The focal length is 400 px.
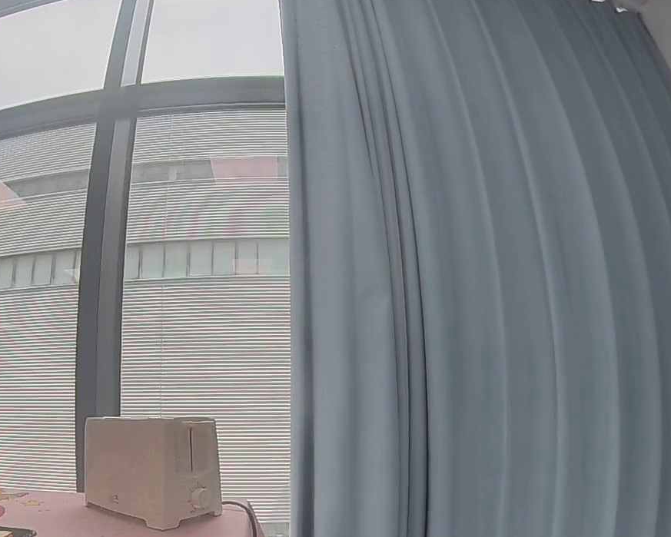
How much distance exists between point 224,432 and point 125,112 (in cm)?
109.9

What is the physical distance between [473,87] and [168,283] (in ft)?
3.713

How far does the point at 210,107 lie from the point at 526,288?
3.675ft

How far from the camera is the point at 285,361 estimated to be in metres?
1.082

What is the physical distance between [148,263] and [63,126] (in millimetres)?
665

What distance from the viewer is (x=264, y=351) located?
3.557 ft

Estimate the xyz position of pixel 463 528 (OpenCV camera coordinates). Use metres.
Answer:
(0.343, 0.609, 0.845)

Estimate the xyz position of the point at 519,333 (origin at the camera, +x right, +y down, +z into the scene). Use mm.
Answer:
(490, 152, 1044)

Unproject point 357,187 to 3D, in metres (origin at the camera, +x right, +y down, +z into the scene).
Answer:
(0.056, -0.196, 1.003)

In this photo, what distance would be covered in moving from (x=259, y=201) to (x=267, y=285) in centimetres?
26.8

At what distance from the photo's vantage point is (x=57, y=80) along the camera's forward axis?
4.324 feet

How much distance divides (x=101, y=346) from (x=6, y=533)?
0.707m

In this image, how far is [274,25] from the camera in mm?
1513

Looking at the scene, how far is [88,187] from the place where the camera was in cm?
109.3

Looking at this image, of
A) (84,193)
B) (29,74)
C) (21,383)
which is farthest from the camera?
(29,74)

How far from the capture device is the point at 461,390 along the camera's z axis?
0.960 meters

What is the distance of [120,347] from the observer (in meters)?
1.022

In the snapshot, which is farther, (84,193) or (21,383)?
(84,193)

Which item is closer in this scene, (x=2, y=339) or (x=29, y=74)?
(x=2, y=339)

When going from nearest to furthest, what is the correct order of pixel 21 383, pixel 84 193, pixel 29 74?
pixel 21 383 < pixel 84 193 < pixel 29 74

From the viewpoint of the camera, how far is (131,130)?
126.6 centimetres

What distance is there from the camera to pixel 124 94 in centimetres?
125.1

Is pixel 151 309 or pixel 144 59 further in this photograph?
pixel 144 59
